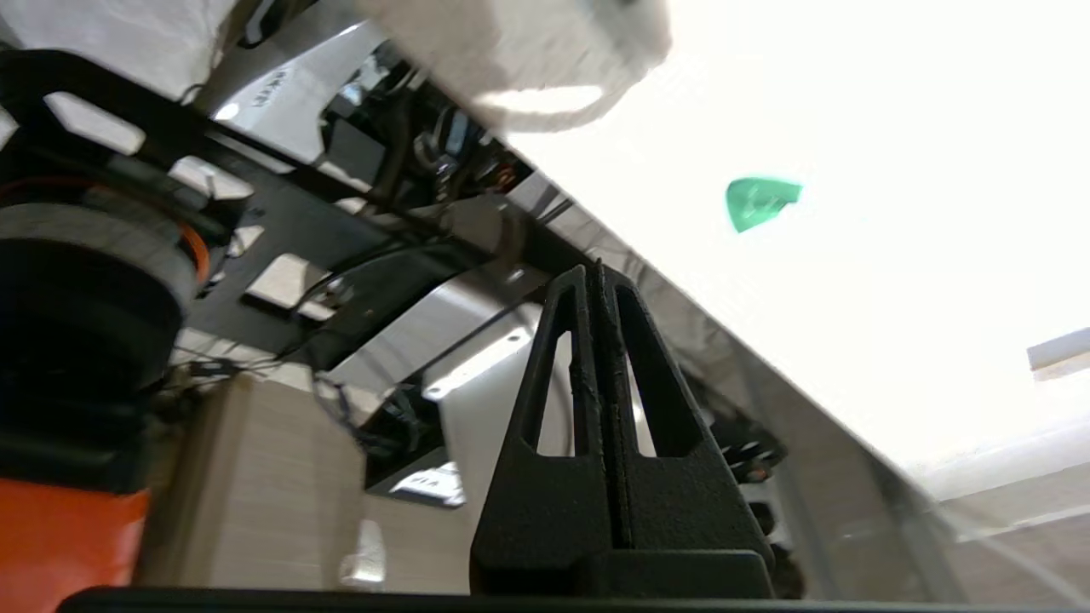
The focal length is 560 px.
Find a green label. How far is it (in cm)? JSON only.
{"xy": [759, 201], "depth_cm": 23.0}
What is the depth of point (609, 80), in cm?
18.2
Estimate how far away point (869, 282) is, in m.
0.289
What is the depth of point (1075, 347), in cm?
41.9
